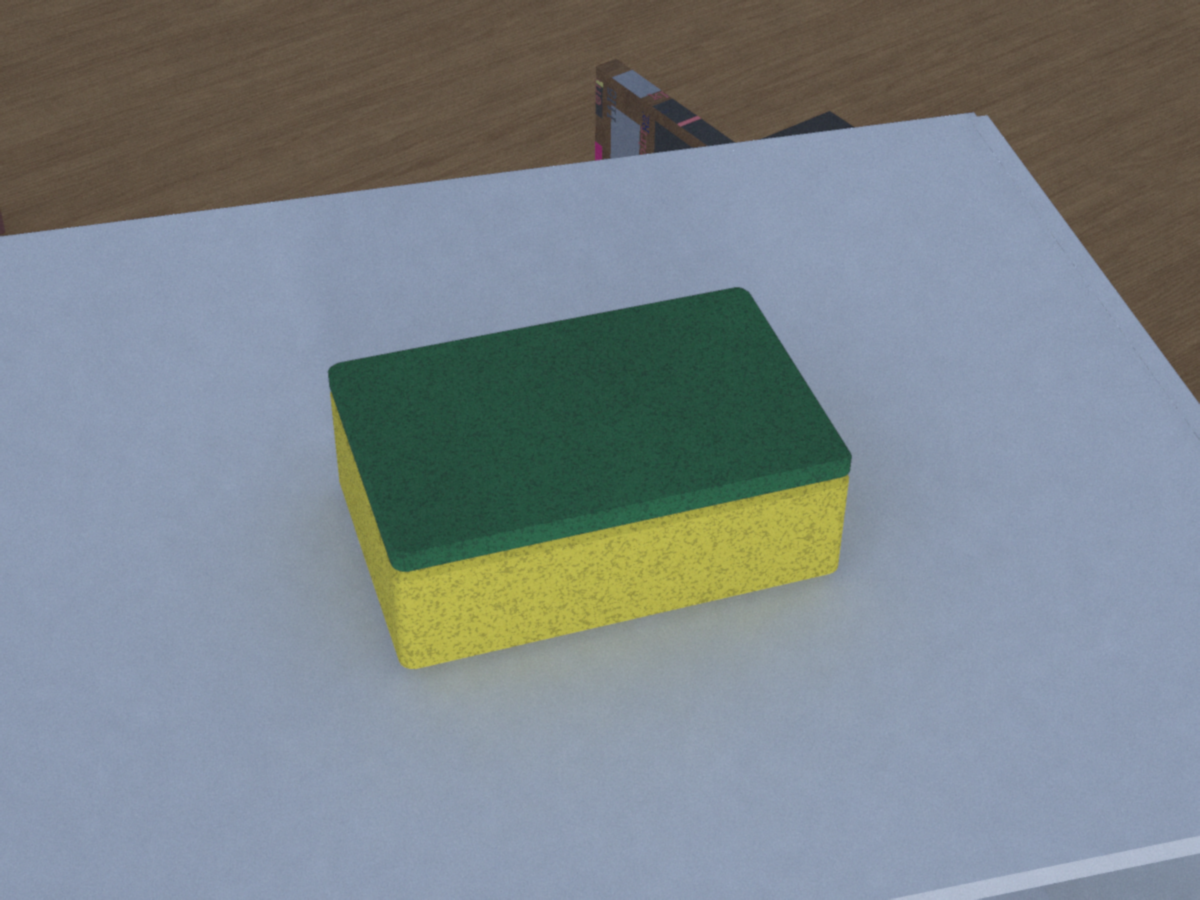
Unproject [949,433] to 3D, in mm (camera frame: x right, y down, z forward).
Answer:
(96, -5, 537)

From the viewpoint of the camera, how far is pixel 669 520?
0.46 meters

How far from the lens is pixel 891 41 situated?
3828 millimetres

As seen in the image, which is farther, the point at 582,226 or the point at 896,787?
the point at 582,226

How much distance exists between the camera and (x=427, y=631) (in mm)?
461

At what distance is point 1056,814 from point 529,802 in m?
0.12

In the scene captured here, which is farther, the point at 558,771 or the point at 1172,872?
the point at 1172,872

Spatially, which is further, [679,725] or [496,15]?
[496,15]

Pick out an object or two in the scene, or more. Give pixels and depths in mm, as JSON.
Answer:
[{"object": "sponge", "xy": [584, 473], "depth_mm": 464}]

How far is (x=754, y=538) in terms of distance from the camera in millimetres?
476

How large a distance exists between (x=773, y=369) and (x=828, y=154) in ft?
0.55

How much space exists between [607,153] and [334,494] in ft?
3.63

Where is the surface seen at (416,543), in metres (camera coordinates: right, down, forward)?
(-0.042, 0.021, 0.446)

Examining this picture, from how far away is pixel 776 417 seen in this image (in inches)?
18.90

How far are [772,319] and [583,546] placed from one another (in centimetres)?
14.2

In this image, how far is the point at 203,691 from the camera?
46.4cm

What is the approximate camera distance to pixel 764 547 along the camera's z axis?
18.85 inches

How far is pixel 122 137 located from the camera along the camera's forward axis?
11.628 ft
